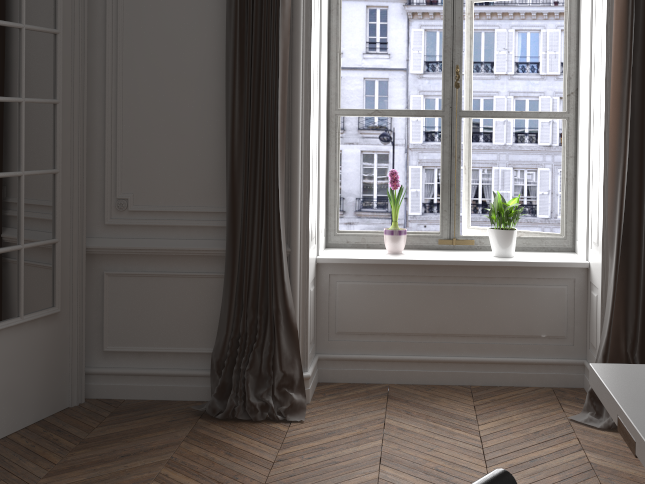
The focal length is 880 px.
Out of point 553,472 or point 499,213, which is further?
point 499,213

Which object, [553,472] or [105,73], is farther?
[105,73]

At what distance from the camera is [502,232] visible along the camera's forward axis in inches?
190

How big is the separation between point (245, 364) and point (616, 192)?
2.01m

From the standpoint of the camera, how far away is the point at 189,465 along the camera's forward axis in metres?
3.83

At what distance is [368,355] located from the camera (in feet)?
16.2

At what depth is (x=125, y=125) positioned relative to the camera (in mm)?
4565

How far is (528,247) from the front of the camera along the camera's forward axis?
509 cm

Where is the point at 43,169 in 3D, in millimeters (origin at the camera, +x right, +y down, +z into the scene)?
(-1307, -347, 4268)

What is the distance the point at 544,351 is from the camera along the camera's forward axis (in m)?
4.83

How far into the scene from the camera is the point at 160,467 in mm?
3815

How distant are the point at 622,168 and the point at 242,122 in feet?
6.17

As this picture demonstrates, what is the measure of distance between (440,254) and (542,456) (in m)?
1.42

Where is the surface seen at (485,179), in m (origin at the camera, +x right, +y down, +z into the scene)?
(1.47, -0.56, 7.89)

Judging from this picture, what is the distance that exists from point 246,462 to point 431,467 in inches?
30.3

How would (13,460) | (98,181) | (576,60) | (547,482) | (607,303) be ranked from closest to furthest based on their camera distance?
(547,482)
(13,460)
(607,303)
(98,181)
(576,60)

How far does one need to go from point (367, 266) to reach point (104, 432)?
156cm

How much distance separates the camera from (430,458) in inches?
152

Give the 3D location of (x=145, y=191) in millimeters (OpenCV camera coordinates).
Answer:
(-898, -263, 4597)

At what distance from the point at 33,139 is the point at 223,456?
168cm

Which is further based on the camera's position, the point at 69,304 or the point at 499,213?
the point at 499,213

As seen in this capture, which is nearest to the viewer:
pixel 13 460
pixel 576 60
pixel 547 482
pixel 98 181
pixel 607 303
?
pixel 547 482

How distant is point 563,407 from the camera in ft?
14.8
